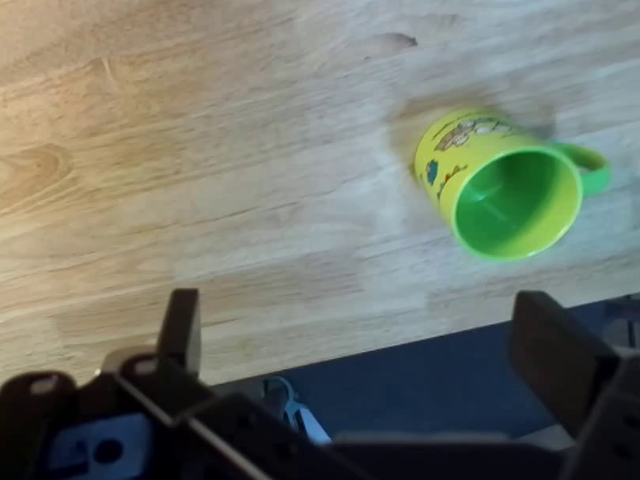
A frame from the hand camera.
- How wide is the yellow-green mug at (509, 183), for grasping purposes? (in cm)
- About 12.0cm.
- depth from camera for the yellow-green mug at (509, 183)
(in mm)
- About 458mm.
